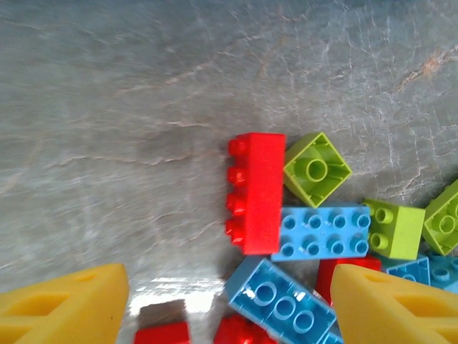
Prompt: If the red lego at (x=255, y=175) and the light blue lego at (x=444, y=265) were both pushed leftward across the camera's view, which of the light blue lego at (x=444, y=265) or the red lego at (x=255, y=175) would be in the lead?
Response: the red lego

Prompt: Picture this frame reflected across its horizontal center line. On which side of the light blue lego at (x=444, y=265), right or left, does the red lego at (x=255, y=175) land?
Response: left

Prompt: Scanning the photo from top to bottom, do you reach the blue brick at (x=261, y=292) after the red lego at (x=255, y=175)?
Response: yes

